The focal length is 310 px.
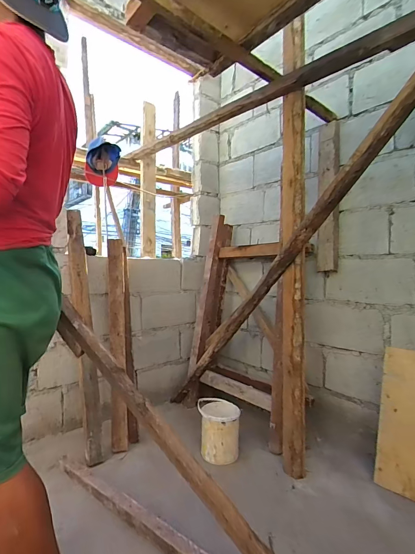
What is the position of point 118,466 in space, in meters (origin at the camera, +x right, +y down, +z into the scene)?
(-0.379, 0.804, 1.334)

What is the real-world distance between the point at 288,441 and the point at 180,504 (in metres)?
0.482

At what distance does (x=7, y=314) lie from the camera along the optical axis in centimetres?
62.3

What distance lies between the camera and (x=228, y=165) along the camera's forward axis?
2.163 meters

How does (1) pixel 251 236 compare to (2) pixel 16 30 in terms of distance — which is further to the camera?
(1) pixel 251 236

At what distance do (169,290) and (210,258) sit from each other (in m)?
0.332

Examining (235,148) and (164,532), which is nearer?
(164,532)

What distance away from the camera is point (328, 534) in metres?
1.014

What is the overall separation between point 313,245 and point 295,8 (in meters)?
0.950

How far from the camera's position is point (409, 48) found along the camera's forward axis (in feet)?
4.483

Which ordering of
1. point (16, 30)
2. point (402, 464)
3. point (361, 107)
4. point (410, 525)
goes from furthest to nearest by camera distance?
point (361, 107), point (402, 464), point (410, 525), point (16, 30)

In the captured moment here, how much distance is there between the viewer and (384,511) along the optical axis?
3.757 feet

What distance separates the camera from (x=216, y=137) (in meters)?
2.195

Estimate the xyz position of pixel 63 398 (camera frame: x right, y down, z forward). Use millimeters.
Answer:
(-727, 617, 1590)

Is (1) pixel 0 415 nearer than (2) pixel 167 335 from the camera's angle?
Yes

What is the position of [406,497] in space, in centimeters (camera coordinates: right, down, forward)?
(78.3, 87.0, 123.8)

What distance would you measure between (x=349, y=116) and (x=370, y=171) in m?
0.345

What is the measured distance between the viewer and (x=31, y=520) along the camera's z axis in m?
0.672

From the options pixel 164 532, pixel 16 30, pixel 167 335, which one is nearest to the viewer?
pixel 16 30

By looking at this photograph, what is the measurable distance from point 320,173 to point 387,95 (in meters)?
0.417

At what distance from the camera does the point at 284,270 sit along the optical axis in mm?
1266

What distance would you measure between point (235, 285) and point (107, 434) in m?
1.079

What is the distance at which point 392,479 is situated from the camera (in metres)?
1.279
